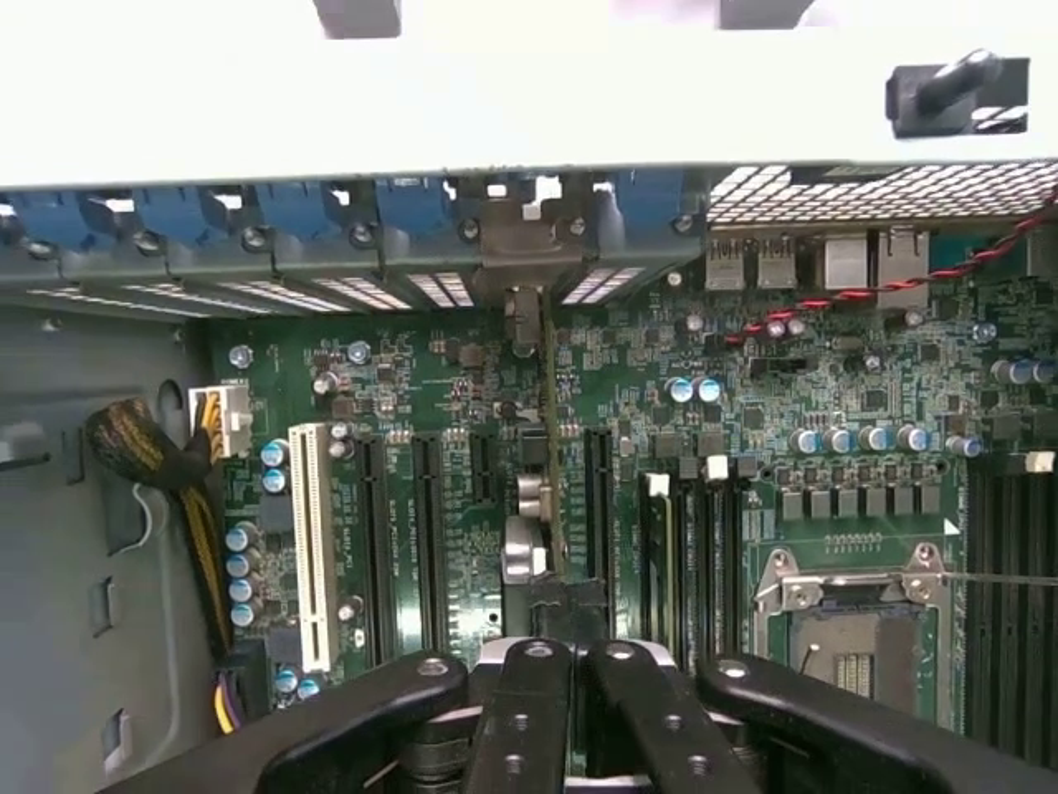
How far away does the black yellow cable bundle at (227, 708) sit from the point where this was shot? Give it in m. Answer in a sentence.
The camera is 0.207 meters from the black yellow cable bundle at (227, 708).
